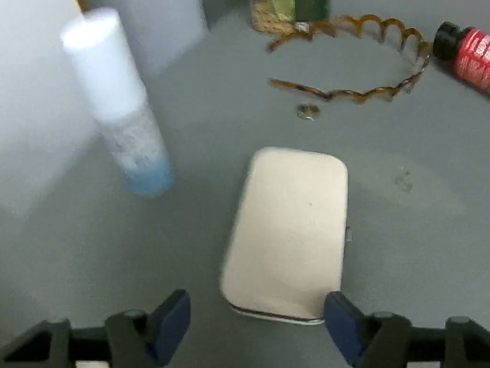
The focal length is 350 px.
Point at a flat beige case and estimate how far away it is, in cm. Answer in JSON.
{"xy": [289, 232], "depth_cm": 21.3}
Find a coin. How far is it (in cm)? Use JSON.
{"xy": [308, 111], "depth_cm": 28.7}
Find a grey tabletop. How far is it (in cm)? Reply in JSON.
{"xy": [461, 246], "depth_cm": 20.5}
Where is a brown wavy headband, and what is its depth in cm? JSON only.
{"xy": [357, 57], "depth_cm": 32.7}
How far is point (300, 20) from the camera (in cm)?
34.8
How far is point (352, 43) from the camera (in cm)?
34.1
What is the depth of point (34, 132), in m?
0.362
